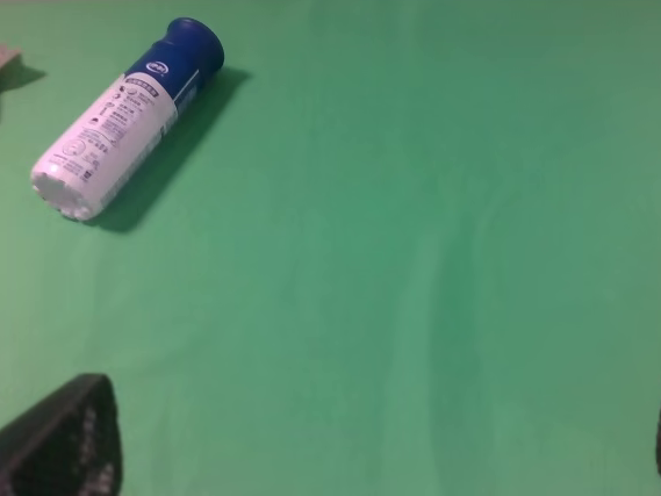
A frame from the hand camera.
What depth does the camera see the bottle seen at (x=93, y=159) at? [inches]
About 17.5 in.

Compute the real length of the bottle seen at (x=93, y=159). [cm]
About 17.4 cm, I think.

